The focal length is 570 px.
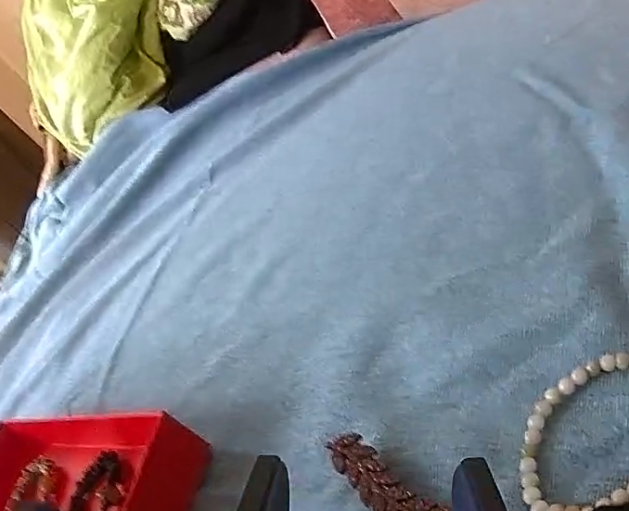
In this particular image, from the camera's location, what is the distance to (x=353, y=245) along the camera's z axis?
0.32m

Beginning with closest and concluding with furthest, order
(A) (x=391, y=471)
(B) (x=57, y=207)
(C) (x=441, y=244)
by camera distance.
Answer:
(A) (x=391, y=471) → (C) (x=441, y=244) → (B) (x=57, y=207)

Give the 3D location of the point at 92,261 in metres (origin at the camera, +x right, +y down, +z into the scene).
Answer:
(-0.231, 0.002, 0.562)

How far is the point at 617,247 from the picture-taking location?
0.21m

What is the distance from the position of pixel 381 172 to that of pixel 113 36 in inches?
19.82

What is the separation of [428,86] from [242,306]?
20.8cm

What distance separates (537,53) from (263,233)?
225 mm

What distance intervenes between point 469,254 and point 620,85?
0.14 metres

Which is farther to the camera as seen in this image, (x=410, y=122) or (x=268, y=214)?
(x=268, y=214)

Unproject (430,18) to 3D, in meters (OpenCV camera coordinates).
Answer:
(0.110, -0.241, 0.529)

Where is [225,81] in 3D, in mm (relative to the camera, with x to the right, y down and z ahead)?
(-113, -221, 691)

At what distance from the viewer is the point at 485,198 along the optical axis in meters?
0.28

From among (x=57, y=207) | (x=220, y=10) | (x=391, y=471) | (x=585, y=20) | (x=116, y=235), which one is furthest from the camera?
(x=57, y=207)

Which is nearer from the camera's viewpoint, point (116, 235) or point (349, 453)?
point (349, 453)

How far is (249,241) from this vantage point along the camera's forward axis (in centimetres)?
40.0

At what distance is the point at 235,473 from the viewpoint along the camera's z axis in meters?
0.26

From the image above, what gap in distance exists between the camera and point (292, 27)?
0.66 meters

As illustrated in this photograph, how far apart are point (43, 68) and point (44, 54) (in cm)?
2.5

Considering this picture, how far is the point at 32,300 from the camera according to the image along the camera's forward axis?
589 millimetres

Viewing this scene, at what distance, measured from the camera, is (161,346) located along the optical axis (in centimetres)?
37.8

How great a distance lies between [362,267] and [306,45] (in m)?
0.45

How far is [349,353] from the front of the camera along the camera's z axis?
0.26 m

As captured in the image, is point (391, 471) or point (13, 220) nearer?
point (391, 471)
